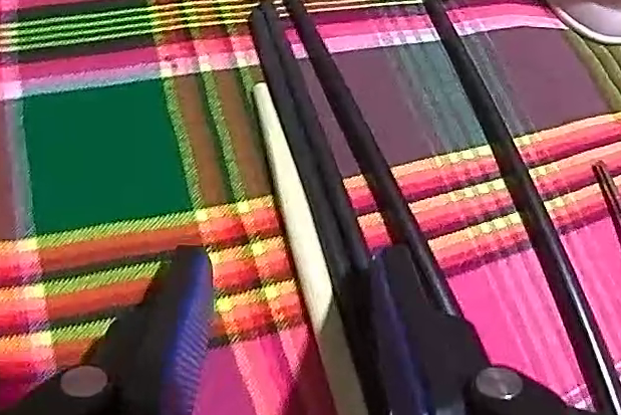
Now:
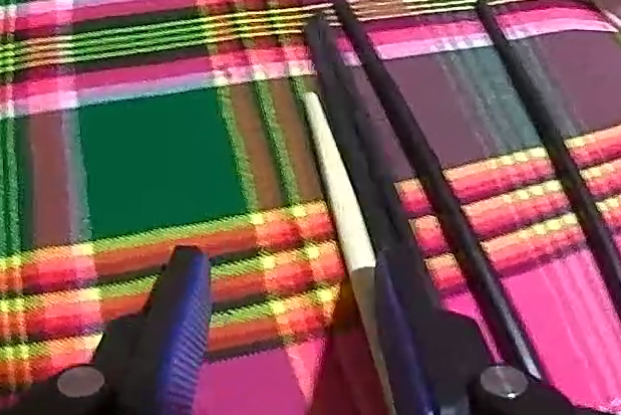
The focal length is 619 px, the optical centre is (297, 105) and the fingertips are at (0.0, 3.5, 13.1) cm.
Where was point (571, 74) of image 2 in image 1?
[519, 72]
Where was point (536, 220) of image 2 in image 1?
[481, 219]
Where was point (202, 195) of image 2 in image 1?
[148, 190]
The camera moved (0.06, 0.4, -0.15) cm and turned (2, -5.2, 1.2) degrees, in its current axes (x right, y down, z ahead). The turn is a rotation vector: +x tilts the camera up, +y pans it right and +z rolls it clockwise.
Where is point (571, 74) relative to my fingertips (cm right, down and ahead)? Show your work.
Match in image 1: (519, 72)
Lens distortion: too large to triangulate
Depth by eye ≈ 18.0 cm
Right of the camera ≈ 8.6 cm
Down from the camera ≈ -1.0 cm
From the fingertips = (right, down, depth) − fingertips = (8.6, -1.0, 18.0) − (0.0, 3.5, 13.1) = (8.6, -4.5, 4.9) cm
Is that point where the fingertips would close? no
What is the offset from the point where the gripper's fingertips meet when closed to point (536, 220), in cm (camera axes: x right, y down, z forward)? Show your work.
Match in image 1: (481, 219)
Lens distortion: too large to triangulate
Depth by eye ≈ 14.8 cm
Right of the camera ≈ 6.1 cm
Down from the camera ≈ 2.9 cm
From the fingertips = (right, down, depth) − fingertips = (6.1, 2.9, 14.8) − (0.0, 3.5, 13.1) = (6.1, -0.6, 1.7) cm
Is that point where the fingertips would close? no
